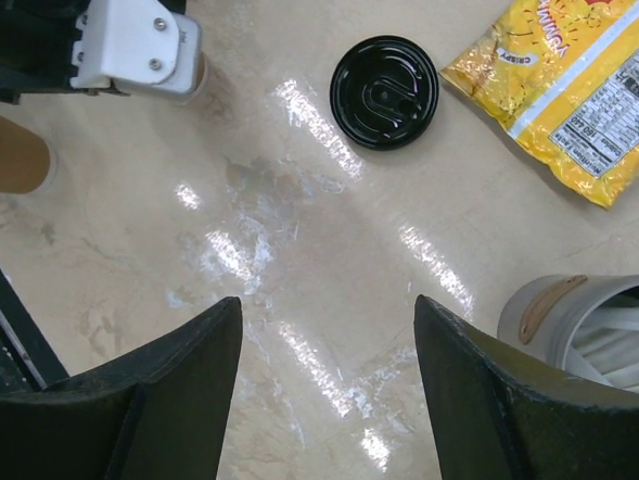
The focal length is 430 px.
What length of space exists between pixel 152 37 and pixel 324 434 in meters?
0.331

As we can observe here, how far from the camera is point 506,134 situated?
0.365 m

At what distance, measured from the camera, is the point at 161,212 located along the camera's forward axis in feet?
1.406

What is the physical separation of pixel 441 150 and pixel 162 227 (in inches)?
10.87

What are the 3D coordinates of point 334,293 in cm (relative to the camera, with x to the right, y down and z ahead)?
(1.4, 4.9, 38.5)

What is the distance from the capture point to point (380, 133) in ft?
1.204

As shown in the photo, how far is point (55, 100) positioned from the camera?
1.525 feet

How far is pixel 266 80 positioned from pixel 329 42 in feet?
0.227

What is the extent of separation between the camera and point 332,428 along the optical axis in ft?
1.234

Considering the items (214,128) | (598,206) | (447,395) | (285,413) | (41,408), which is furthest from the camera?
(214,128)

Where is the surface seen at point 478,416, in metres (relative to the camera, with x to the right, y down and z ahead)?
(0.032, 0.035, 0.082)

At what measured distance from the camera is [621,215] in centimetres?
34.0

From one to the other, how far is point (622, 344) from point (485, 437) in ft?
0.680

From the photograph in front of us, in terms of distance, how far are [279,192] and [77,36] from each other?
20.1 cm

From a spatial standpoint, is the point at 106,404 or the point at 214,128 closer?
the point at 106,404

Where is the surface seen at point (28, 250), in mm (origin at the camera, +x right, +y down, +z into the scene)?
(-310, 11, 458)

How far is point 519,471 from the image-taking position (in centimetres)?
6.5

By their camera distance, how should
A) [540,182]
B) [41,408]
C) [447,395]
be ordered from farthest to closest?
[540,182] → [447,395] → [41,408]

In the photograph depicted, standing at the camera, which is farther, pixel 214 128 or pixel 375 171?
pixel 214 128

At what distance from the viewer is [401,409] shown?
0.365 metres

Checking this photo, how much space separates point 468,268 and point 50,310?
0.420 metres

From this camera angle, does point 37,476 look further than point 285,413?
No

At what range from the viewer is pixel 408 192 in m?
0.379
